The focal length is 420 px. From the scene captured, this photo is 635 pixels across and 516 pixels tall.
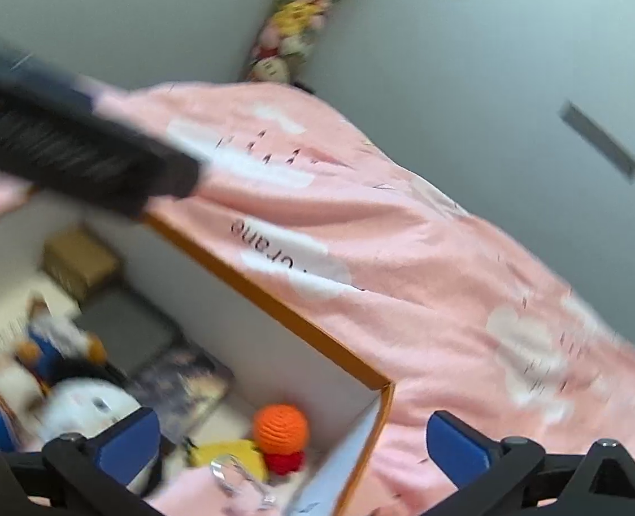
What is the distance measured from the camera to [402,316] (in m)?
0.44

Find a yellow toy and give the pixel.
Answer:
(217, 450)

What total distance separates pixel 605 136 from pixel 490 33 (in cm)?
67.7

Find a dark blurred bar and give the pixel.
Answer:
(35,141)

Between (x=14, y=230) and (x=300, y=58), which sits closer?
(x=14, y=230)

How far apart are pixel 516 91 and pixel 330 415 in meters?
1.81

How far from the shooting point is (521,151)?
169.1cm

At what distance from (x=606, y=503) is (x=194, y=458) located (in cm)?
27.2

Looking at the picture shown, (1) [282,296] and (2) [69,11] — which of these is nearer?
(1) [282,296]

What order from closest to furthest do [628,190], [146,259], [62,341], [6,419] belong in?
[6,419]
[62,341]
[146,259]
[628,190]

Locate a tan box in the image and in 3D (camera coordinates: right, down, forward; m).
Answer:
(78, 263), at (-0.189, -0.001, 0.299)

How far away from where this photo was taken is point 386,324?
16.90 inches

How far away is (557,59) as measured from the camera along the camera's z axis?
59.23 inches

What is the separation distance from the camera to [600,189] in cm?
155.0

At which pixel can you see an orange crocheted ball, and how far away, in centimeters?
[280,425], 29.2 centimeters

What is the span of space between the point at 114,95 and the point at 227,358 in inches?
17.95

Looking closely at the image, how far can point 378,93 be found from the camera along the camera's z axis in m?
1.93

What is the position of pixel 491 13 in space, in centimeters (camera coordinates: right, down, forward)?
(79.2, -113.8, 157.9)

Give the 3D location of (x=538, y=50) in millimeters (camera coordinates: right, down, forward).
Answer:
(981, -954, 1534)

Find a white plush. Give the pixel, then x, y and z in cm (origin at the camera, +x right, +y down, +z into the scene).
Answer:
(86, 398), at (-13.6, 8.0, 21.2)

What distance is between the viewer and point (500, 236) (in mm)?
935

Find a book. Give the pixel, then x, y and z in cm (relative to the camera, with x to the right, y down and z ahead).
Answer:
[182, 384], at (-10.3, 9.6, 30.2)

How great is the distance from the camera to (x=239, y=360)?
326 millimetres
